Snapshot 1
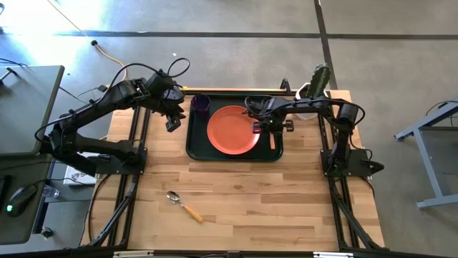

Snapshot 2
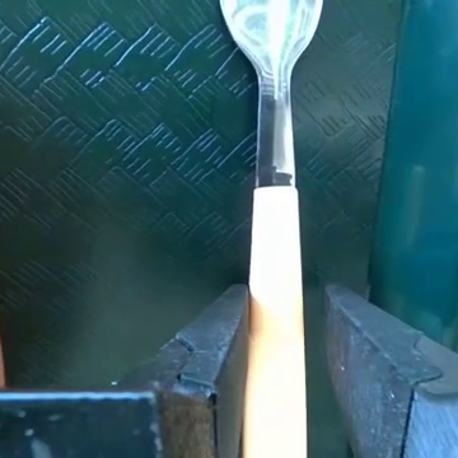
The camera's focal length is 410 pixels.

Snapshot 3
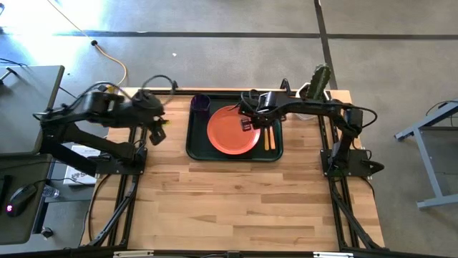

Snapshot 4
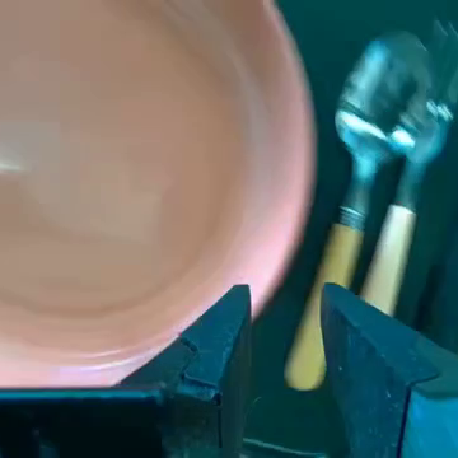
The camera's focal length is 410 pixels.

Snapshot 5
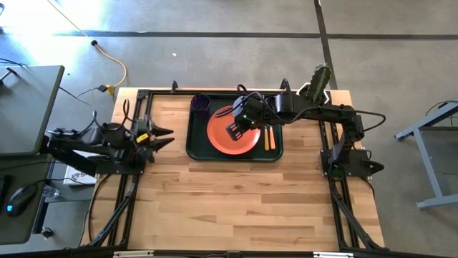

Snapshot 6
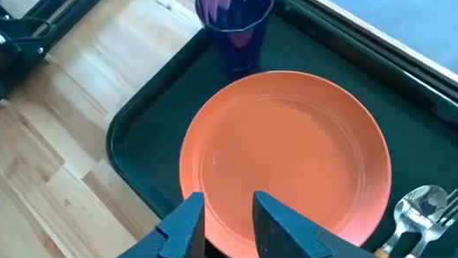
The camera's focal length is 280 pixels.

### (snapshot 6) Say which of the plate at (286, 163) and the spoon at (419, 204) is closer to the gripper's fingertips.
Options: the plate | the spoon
the plate

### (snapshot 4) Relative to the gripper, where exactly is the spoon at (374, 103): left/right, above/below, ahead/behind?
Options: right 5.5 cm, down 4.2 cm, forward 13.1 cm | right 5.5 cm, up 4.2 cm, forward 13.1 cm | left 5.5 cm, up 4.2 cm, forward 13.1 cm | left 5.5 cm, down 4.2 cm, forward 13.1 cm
right 5.5 cm, up 4.2 cm, forward 13.1 cm

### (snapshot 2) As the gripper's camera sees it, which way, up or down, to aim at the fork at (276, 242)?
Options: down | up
up

